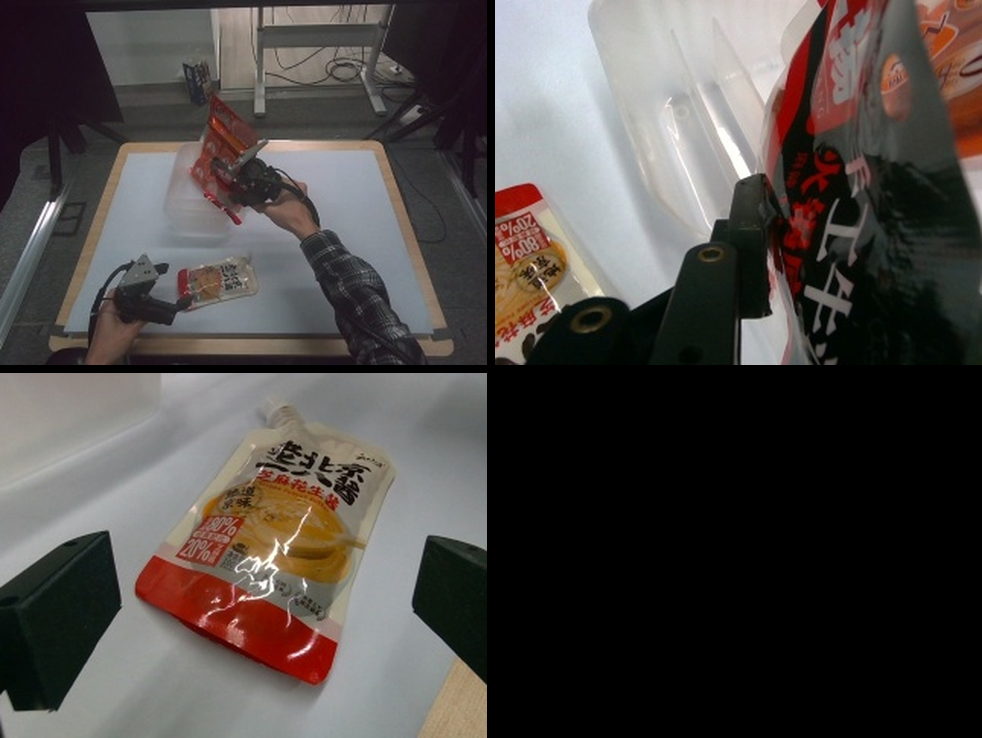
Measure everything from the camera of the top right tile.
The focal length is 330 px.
Which is closer to where the photo was taken from, the point at column 668, row 264 or the point at column 549, row 95? Answer in a sentence.

The point at column 668, row 264 is nearer the lens.

how far is it the bin at column 674, row 114 to the point at column 499, row 181
Report lengths in mm. Tell me briefly.

roughly 127 millimeters

Is the point at column 559, row 18 farther from the camera than the point at column 681, row 137, or is it the other way around? Answer in a sentence.

The point at column 559, row 18 is the farther one.

What depth would a depth sensor at the camera report for the bin at column 674, row 114 in mm? Tell me briefly.

About 256 millimeters from the camera.

Which of these is closer to the viewer: the point at column 499, row 181 or the point at column 594, row 294? Answer in a sentence.

The point at column 594, row 294 is the nearer one.

depth from camera for the point at column 716, row 186
Report lengths in mm. Tell me briefly.

Maybe 233 millimeters.

